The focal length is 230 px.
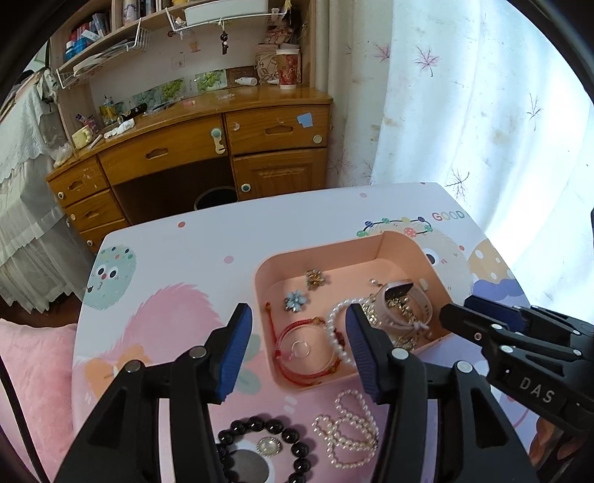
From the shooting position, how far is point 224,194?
43.18 inches

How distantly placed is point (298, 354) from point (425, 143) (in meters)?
0.46

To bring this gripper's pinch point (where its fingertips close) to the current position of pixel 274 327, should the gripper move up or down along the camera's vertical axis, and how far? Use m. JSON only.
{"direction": "down", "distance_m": 0.039}

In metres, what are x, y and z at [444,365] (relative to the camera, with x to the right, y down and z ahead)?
(0.155, 0.118, 0.179)

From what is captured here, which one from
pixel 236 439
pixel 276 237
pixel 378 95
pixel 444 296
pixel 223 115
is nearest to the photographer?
pixel 236 439

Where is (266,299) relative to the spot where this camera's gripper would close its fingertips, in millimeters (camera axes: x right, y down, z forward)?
(-30, 14, 99)

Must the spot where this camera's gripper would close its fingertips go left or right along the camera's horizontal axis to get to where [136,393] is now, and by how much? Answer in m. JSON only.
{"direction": "left", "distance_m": 0.052}

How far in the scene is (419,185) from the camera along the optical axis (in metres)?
0.39

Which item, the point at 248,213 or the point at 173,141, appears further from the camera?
the point at 173,141

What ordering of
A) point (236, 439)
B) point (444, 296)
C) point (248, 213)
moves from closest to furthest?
point (236, 439)
point (444, 296)
point (248, 213)

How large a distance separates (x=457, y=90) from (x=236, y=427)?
0.58 metres

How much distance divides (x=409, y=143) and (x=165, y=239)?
0.48 m

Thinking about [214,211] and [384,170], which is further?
[384,170]

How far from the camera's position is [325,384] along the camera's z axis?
0.504 feet

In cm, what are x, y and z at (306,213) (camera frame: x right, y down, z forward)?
(1.6, -5.5, 32.7)

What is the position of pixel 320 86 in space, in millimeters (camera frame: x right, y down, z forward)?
(94, -622, 692)

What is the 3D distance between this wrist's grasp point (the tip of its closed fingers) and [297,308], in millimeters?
91

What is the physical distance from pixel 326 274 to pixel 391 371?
18.9cm

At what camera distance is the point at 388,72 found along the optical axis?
0.31 metres

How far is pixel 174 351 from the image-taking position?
19.6 centimetres

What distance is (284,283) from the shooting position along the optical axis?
9.69 inches

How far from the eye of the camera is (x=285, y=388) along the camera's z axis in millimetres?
156

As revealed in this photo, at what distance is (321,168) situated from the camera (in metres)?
0.79

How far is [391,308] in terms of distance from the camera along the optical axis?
215 millimetres

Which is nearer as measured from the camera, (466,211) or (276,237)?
(276,237)

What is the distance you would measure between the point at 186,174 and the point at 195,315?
3.388 ft
